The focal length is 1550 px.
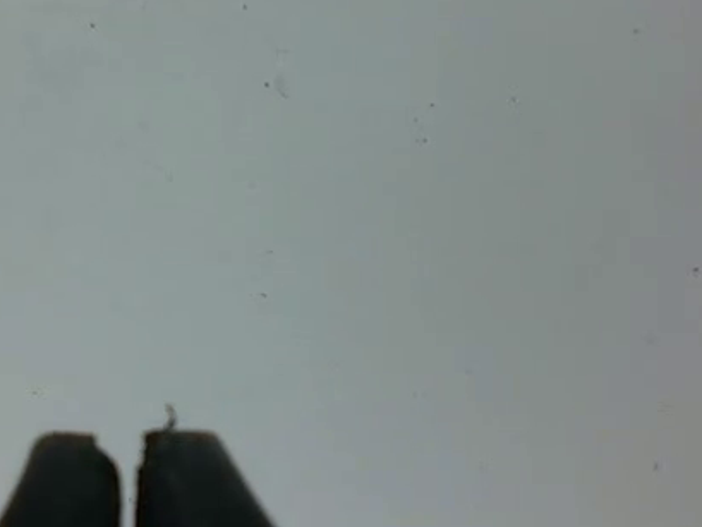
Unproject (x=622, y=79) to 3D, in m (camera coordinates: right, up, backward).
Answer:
(0.072, 0.050, -0.433)

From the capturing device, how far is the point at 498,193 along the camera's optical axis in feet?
1.386

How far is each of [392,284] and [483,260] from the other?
24 millimetres

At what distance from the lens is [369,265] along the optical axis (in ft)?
1.364

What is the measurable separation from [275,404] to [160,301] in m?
0.041

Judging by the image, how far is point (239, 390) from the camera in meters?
0.405

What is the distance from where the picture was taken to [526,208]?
0.421 metres

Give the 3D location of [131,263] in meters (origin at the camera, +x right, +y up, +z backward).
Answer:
(-0.058, 0.000, -0.415)

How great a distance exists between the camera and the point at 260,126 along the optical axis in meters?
0.428

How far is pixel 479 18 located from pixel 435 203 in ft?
0.186

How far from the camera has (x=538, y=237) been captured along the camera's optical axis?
16.49 inches

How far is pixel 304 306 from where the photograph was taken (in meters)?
0.412

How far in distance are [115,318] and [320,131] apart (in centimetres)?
7.6

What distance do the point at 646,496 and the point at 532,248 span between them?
6.7cm

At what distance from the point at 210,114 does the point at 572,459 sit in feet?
0.429

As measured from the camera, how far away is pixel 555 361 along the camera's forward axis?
0.408 meters

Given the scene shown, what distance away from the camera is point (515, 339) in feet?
1.346

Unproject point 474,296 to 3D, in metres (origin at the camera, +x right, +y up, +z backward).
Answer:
(0.031, -0.008, -0.414)
